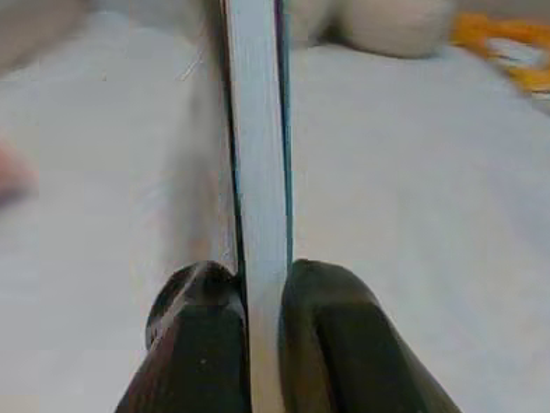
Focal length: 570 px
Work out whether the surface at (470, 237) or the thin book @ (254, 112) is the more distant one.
the surface at (470, 237)

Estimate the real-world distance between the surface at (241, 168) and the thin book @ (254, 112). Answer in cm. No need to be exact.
approximately 1cm

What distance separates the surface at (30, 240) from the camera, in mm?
approximately 414mm

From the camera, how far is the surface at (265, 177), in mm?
approximately 90mm

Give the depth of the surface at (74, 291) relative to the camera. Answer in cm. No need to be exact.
approximately 37cm

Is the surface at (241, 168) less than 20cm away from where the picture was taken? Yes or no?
yes

